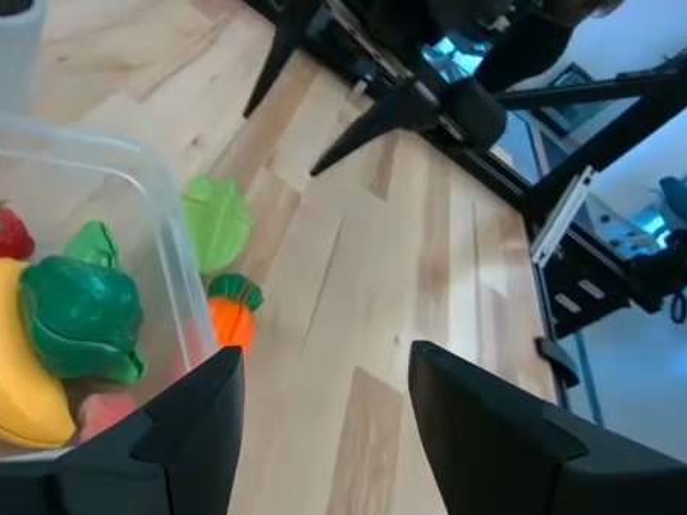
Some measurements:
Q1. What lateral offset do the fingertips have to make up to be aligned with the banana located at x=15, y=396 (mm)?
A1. 116 mm to the left.

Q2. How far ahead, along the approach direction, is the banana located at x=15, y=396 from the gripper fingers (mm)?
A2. 73 mm.

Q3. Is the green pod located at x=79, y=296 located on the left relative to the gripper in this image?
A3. Yep.

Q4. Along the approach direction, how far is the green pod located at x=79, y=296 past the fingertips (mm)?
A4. 94 mm.

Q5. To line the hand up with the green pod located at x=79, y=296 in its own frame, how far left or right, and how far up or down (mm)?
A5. 94 mm to the left / 22 mm down.

